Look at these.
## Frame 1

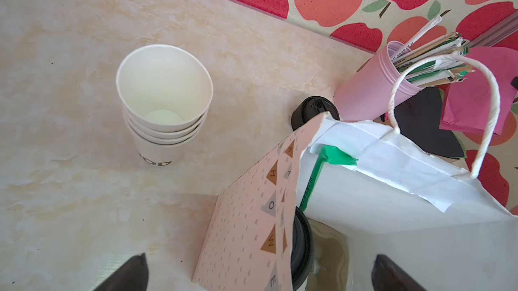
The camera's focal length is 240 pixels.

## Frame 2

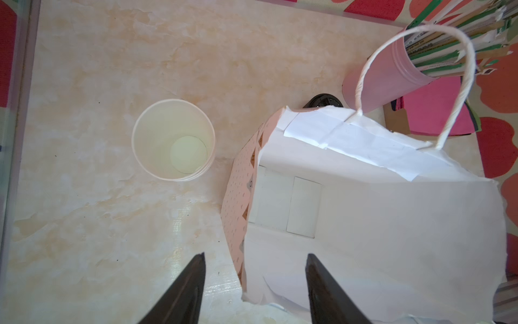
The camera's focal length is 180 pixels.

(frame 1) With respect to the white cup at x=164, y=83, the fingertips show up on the right side of the frame.
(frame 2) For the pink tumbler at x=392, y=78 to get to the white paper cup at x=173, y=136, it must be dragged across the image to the left.
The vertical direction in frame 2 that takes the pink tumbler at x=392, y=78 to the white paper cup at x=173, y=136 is down.
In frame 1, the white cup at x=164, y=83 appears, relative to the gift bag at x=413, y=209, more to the left.
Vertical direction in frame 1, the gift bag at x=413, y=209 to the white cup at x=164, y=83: up.
